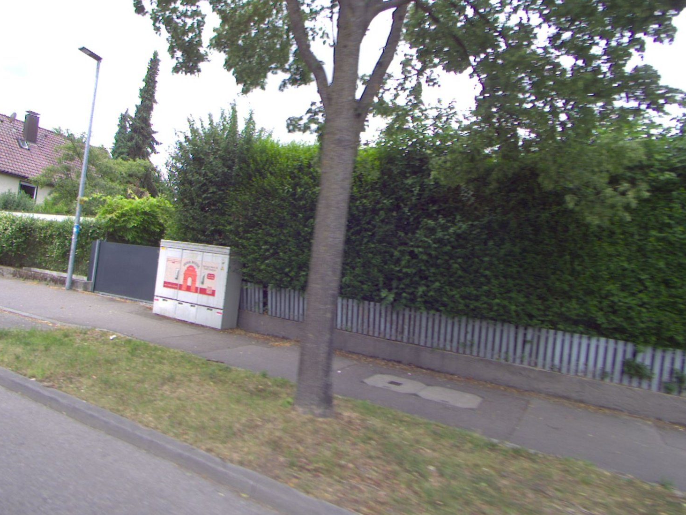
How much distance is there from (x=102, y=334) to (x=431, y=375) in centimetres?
532

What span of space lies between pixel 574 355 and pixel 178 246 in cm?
760

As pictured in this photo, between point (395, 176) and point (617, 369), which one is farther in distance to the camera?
point (395, 176)

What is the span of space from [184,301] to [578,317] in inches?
284

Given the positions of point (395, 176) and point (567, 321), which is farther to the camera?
point (395, 176)

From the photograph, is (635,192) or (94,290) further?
(94,290)

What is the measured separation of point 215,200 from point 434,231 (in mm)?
4576

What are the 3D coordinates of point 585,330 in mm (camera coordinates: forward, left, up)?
(6849, -3429, -1006)

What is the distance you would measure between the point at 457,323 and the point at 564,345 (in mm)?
1546

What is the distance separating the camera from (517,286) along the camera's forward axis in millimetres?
7222

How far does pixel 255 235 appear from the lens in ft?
29.6

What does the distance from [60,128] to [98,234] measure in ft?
14.6

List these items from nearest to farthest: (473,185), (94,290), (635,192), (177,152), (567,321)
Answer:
(635,192) → (567,321) → (473,185) → (177,152) → (94,290)

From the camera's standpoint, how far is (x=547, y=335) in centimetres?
713

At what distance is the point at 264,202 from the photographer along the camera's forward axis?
29.4 ft

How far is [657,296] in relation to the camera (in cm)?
649

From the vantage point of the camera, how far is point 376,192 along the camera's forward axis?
841 cm

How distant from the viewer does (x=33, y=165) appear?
100 ft

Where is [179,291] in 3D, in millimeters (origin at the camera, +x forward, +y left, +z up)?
(9655, 3522, -704)

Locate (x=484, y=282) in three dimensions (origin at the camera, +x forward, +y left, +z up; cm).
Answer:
(732, -217, -38)

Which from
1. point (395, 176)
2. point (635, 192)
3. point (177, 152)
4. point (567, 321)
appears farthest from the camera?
point (177, 152)

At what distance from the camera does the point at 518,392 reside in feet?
23.1

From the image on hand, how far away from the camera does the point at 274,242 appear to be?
8.80 m
